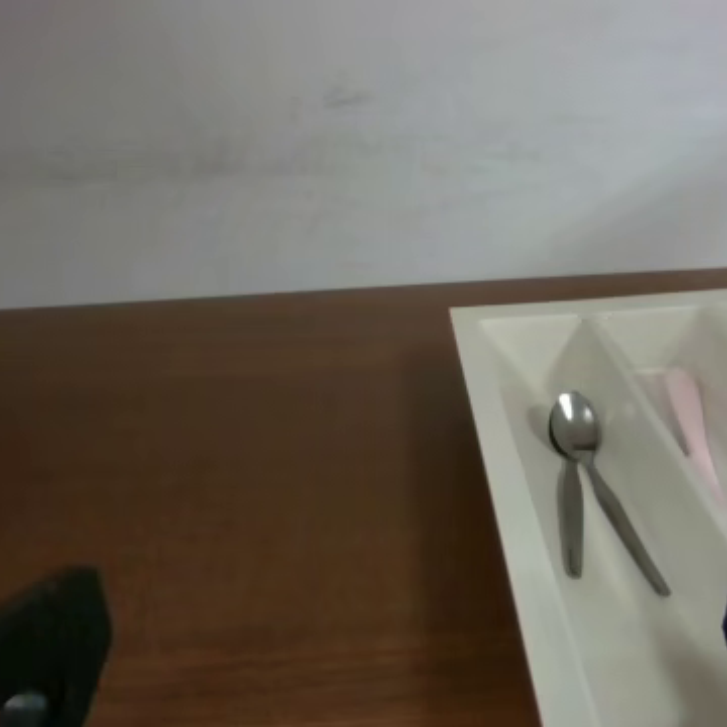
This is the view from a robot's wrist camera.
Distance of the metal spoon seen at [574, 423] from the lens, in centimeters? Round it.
39 centimeters
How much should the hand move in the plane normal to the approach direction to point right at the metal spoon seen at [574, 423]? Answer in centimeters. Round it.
right: 9 centimeters, then down: 13 centimeters
